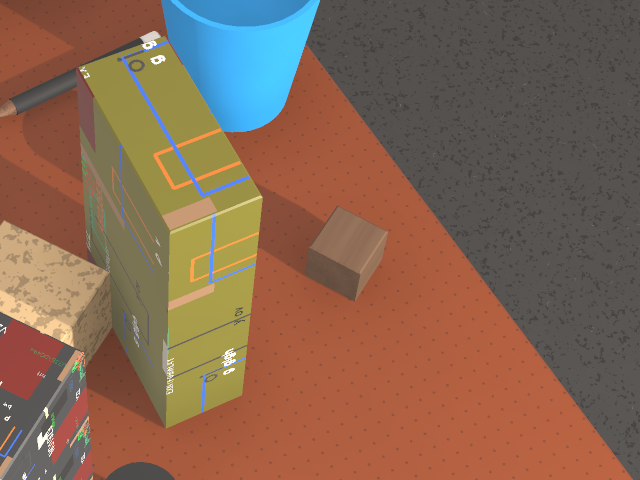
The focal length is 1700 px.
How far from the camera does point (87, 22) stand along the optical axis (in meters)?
0.957

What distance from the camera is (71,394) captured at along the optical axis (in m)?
0.624

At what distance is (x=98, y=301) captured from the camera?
2.668 ft

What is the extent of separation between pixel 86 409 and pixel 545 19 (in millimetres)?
1289

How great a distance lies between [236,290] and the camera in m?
0.745

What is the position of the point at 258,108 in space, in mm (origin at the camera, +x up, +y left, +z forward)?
(70, 33, 907)

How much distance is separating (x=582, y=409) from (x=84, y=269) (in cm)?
89.5

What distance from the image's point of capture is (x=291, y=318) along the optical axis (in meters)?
0.869

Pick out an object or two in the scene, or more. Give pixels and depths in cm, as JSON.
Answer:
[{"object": "cube", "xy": [345, 253], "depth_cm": 85.7}]

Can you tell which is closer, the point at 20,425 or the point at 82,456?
the point at 20,425

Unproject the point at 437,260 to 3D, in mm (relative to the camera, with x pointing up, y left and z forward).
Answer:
(-11, -62, 895)

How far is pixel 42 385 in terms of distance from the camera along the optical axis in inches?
23.86

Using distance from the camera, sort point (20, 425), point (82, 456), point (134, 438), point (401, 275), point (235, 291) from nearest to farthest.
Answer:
point (20, 425), point (82, 456), point (235, 291), point (134, 438), point (401, 275)

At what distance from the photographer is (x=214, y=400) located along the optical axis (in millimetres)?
831

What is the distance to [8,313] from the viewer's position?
0.792m

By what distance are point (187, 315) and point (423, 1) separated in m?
1.167

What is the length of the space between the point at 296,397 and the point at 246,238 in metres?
0.158

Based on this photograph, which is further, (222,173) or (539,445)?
(539,445)
